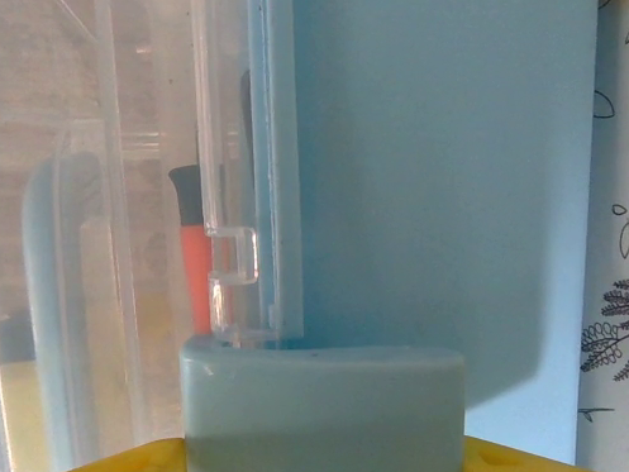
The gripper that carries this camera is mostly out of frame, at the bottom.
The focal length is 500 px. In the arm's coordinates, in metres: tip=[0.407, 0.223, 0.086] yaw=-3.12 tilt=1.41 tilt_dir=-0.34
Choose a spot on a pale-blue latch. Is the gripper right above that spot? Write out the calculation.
Pale-blue latch: pixel (324, 463)
Spot straight below the gripper: (544, 437)
Offset right in the picture ≈ 0.015 m (measured in the arm's xy plane; from this camera angle, the point appears left of the landing spot)
Offset up in the picture ≈ 0.007 m (measured in the arm's xy plane; from this camera angle, the point appears below the landing spot)
Picture right, in the arm's axes = (cos(yaw), sin(yaw)) = (cos(-3.12), sin(-3.12)) = (-1.000, -0.022)
Picture up, in the arm's axes = (-sin(yaw), cos(yaw)) = (0.022, -1.000)
Move = offset right · picture right + offset up · picture up = 0.015 · (-1.000, -0.022) + 0.007 · (0.022, -1.000) = (-0.015, -0.007) m
New position = tip + move = (0.407, 0.223) + (-0.015, -0.007) = (0.392, 0.216) m
Distance to move = √((-0.015)² + (-0.007)²) = 0.017 m
Lined up (within 0.02 m)? 0.017 < 0.02, so yes
